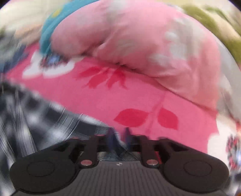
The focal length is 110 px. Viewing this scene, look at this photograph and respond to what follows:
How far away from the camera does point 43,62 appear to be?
12.43 inches

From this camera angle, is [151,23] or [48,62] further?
[48,62]

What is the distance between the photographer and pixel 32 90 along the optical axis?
0.703ft

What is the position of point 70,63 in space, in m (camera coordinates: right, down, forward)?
(-0.148, -0.120, 0.308)

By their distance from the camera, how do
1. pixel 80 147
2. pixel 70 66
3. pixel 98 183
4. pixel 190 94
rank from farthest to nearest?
pixel 70 66 → pixel 190 94 → pixel 80 147 → pixel 98 183

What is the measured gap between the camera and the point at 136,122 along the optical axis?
0.18 m

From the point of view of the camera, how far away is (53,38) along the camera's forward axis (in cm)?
28.0

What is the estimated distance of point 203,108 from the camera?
0.712ft

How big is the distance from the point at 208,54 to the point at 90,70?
0.938 ft

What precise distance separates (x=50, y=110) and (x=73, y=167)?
15.8cm

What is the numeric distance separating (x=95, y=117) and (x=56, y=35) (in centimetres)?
29.5

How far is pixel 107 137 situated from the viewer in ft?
0.33

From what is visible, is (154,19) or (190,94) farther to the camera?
(190,94)

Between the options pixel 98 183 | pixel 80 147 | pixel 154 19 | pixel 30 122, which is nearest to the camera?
pixel 98 183

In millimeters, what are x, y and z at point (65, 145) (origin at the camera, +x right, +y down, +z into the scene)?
(-41, 32, 75)

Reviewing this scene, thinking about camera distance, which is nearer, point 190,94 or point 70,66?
point 190,94

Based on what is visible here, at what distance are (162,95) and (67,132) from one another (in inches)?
7.99

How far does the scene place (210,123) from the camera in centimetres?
19.0

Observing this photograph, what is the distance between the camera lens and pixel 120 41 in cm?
22.5

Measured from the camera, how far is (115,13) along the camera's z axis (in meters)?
0.21

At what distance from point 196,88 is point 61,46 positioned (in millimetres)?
393

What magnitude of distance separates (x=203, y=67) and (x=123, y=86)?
18.3 centimetres

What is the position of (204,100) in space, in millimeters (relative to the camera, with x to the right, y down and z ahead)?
(198, -6, 208)
